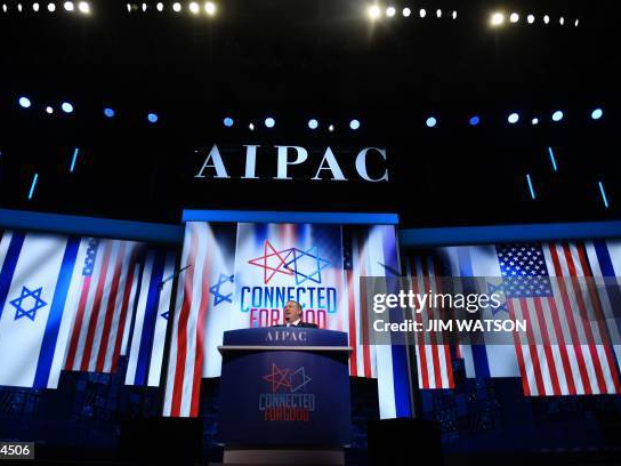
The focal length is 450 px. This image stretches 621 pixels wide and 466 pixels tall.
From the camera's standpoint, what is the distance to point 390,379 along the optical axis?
219 inches

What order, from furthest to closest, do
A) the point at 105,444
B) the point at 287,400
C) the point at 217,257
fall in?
the point at 217,257, the point at 105,444, the point at 287,400

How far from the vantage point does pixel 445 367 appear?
6.02 m

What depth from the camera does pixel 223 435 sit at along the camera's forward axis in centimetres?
284

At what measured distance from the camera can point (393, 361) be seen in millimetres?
5671

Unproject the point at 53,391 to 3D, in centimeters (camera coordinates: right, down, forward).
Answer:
(-329, 202, 563)

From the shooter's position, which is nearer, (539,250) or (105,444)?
(105,444)

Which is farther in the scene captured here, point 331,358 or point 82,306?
point 82,306

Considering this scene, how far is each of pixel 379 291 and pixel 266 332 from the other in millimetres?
3225

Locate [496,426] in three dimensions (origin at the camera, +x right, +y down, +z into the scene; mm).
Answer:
(4721, 4934, 11581)

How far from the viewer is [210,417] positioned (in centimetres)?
605

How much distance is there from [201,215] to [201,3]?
2.66 meters

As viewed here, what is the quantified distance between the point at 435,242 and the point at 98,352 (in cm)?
491

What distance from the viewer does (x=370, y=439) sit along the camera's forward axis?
325 cm

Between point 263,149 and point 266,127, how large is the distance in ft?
1.13

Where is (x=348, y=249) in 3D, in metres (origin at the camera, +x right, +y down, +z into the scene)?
(0.53, 0.23, 6.30)

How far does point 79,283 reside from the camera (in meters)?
6.06

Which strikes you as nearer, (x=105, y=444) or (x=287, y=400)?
(x=287, y=400)

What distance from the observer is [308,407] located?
2835 millimetres

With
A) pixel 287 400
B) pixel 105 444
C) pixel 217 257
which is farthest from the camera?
pixel 217 257

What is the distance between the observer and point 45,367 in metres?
5.51

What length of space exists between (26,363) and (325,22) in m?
5.55

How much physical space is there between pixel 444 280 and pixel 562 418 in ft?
7.64
